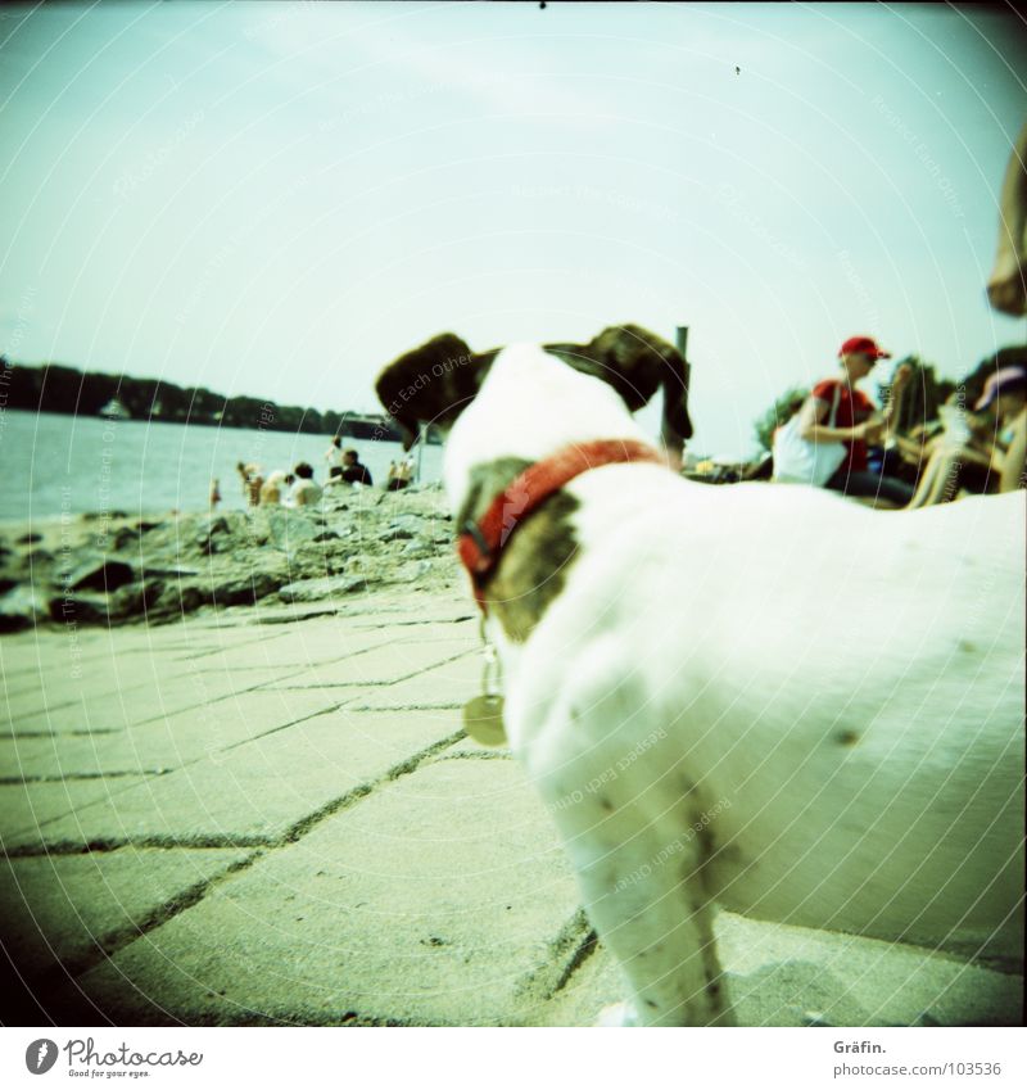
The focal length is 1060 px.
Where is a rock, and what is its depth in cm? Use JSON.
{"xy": [321, 588], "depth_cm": 364.3}
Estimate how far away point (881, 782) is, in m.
1.637
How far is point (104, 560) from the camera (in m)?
3.714
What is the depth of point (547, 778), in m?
1.768
